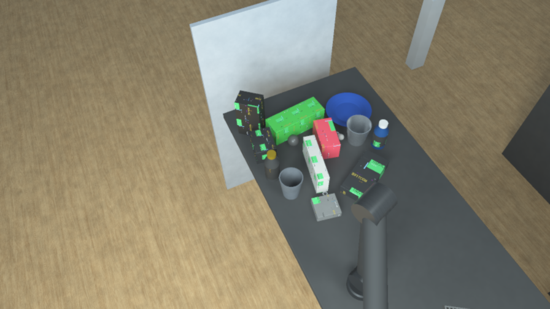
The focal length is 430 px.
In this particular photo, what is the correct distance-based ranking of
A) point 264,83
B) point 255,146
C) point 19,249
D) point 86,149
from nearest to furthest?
point 255,146
point 264,83
point 19,249
point 86,149

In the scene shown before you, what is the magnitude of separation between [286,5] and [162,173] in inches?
53.02

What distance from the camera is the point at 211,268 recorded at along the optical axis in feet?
7.36

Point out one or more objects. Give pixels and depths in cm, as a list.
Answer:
- box (294, 119): 155.8 cm

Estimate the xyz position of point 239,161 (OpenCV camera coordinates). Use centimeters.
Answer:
(-19.2, 3.8, 235.3)

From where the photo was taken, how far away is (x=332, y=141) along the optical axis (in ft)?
4.92

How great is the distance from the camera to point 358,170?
1.47 metres

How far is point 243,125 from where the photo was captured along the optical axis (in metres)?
1.58

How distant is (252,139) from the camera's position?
1.52 m

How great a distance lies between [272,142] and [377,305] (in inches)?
29.44

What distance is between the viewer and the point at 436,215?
1.41m

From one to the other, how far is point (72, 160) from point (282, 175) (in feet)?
5.84

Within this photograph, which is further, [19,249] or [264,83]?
[19,249]

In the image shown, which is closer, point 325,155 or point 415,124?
point 325,155

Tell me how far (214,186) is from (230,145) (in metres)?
0.41

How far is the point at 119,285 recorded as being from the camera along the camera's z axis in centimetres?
220.4

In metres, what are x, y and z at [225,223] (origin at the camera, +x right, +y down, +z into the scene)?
(-0.273, 0.381, 2.390)

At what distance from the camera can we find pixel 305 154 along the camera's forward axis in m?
1.52
